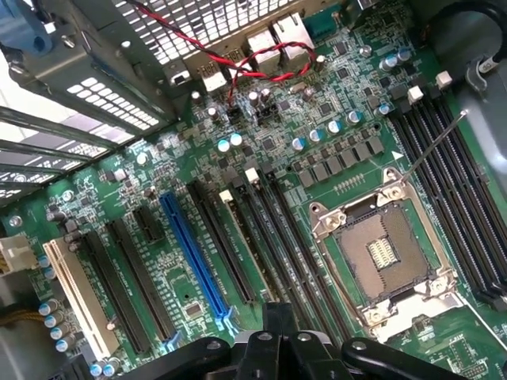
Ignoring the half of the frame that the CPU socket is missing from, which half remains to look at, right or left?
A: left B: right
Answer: B
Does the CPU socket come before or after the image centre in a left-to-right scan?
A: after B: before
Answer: A
